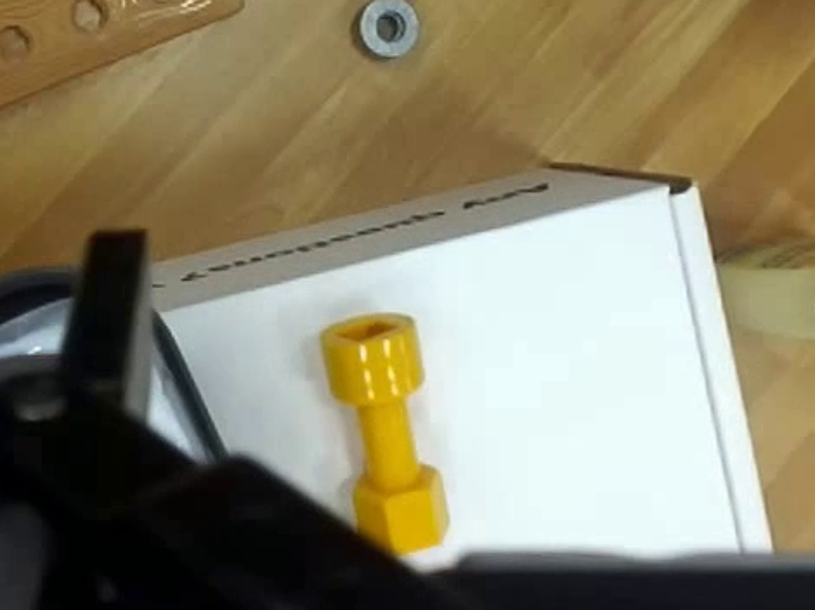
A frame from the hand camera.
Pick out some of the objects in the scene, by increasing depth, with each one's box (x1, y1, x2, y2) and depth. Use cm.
yellow plastic bolt: [321, 314, 447, 555], 37.0 cm
white cardboard box: [154, 168, 770, 567], 41.2 cm

